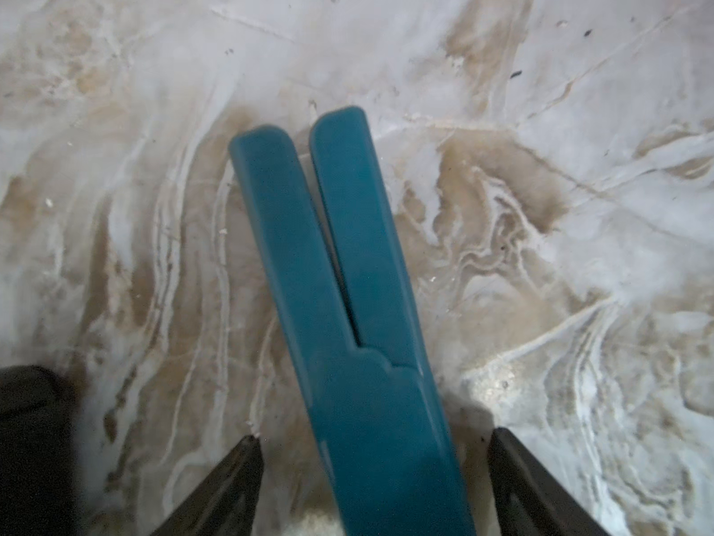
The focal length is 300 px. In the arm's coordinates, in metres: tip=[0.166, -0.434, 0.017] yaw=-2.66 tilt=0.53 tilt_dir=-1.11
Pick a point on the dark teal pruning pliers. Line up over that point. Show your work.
Dark teal pruning pliers: at (351, 328)
Spot straight below the gripper: (369, 449)
Gap right in the image ≈ -0.004 m
Gap up in the image ≈ 0.037 m
Image right, in the arm's axes = (cos(yaw), sin(yaw)) = (cos(-2.66), sin(-2.66)) = (-0.886, -0.463)
Image up, in the arm's axes = (-sin(yaw), cos(yaw)) = (0.463, -0.886)
Move = gap right × image right + gap up × image up = -0.004 × (-0.886, -0.463) + 0.037 × (0.463, -0.886) = (0.021, -0.031) m
Goal = tip + move = (0.166, -0.434) + (0.021, -0.031) = (0.187, -0.465) m
Distance to move = √(0.021² + (-0.031)²) = 0.037 m
Lined up already (within 0.02 m)? 0.037 ≥ 0.02, so no
